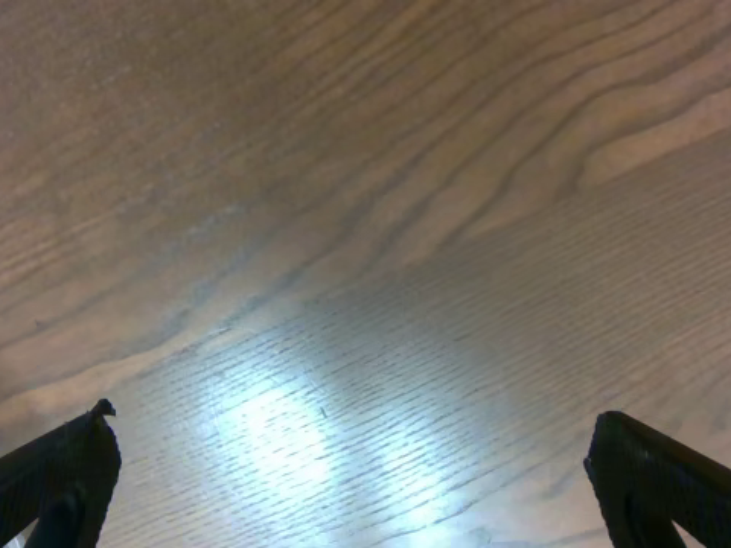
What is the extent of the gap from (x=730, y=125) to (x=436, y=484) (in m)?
0.26

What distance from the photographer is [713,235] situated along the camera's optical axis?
0.28 metres

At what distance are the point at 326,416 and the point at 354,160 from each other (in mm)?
147

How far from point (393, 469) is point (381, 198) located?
0.17 meters

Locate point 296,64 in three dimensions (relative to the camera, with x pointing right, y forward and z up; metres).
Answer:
(-0.034, 0.236, 0.101)

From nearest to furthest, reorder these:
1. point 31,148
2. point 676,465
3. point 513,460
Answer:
point 676,465 < point 31,148 < point 513,460

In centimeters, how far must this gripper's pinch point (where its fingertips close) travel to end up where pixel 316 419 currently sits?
20.2

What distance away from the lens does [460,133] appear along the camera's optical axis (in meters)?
0.25

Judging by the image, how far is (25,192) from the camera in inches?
9.53

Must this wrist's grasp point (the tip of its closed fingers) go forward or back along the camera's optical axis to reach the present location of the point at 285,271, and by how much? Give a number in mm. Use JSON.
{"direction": "forward", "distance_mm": 168}

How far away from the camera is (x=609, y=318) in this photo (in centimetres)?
28.5

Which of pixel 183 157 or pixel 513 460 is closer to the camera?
pixel 183 157

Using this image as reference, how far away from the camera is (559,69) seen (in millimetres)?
246

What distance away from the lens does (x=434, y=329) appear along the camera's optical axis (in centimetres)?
27.9

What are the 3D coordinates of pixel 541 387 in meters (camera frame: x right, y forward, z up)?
(0.103, 0.294, -0.067)

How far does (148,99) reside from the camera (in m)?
0.23

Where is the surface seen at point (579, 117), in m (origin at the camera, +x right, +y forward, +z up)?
(0.109, 0.253, 0.079)

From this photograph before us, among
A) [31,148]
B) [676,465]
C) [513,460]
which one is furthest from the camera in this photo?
[513,460]

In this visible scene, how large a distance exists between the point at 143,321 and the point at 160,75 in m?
0.13

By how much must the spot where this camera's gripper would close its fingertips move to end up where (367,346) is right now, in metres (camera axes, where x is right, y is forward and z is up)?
(0.004, 0.183, -0.006)

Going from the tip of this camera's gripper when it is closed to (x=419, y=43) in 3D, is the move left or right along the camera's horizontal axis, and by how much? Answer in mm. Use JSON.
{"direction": "right", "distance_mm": 29}

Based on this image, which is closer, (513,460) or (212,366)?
(212,366)

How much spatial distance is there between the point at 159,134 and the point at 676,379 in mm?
322

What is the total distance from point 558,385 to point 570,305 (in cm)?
5.0

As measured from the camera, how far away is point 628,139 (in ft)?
0.85

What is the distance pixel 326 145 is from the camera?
0.25 metres

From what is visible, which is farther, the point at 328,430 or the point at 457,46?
the point at 328,430
